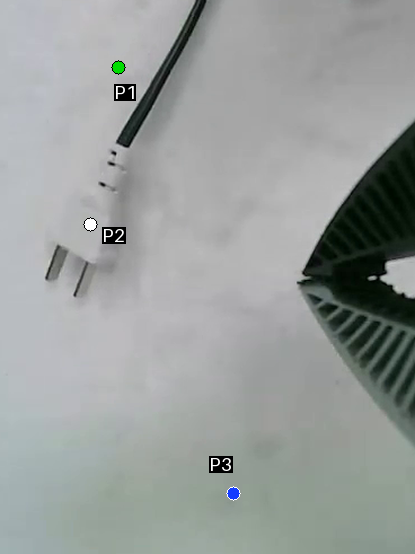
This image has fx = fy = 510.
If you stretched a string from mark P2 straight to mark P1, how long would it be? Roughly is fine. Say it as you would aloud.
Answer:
Five centimetres
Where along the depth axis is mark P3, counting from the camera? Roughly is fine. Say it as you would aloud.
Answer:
Seventeen centimetres
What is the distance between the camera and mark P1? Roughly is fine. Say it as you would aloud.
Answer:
Sixteen centimetres
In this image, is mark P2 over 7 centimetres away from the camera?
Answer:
Yes
